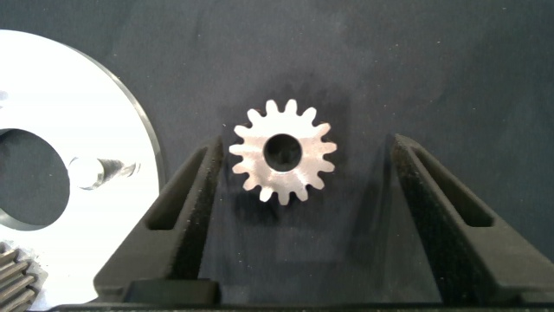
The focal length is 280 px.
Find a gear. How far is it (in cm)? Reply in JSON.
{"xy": [283, 148], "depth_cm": 13.4}
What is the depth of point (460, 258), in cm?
7.5
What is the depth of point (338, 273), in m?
0.145
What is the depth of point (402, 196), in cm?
13.6
